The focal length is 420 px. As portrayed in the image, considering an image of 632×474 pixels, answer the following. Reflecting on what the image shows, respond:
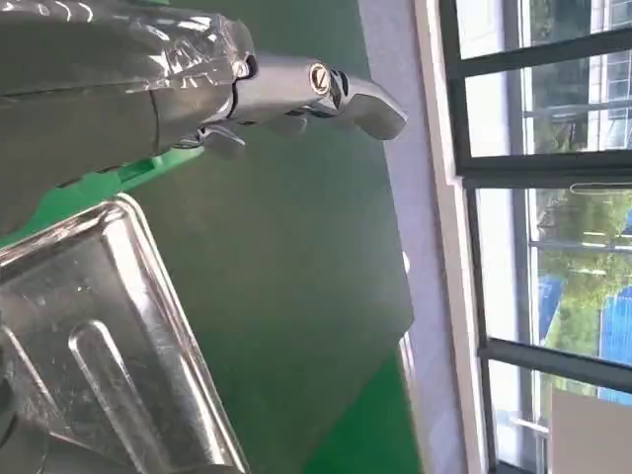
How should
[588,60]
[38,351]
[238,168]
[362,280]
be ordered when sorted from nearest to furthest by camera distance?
[38,351]
[238,168]
[362,280]
[588,60]

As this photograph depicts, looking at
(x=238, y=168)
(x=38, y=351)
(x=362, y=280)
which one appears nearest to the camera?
(x=38, y=351)

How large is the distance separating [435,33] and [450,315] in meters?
1.687

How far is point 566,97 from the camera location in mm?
2238

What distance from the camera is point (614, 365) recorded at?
2673mm

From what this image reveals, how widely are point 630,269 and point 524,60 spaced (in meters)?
1.313

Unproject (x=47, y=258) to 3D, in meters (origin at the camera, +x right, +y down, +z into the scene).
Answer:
(-0.142, 0.011, 0.213)

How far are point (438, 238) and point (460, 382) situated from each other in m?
1.097

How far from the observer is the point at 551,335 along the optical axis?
112.70 inches

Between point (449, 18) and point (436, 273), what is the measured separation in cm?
140.5

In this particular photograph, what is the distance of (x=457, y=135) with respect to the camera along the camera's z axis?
8.229 ft

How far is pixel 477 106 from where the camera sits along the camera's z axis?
247.2cm

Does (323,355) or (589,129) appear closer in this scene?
(323,355)

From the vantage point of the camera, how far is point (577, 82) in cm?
218.9

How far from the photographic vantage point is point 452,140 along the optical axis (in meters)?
2.505

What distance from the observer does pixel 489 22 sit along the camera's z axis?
2285 millimetres

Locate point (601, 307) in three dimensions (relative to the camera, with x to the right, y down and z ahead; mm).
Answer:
(1713, 426, 2624)

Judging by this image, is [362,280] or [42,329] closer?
[42,329]

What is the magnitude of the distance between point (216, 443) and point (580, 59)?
2.501 metres

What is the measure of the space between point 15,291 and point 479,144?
265.3cm

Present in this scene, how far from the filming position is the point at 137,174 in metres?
0.216

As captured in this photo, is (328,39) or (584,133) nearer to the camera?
(328,39)

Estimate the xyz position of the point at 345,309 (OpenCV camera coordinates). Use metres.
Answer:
(0.038, 0.098, 0.575)
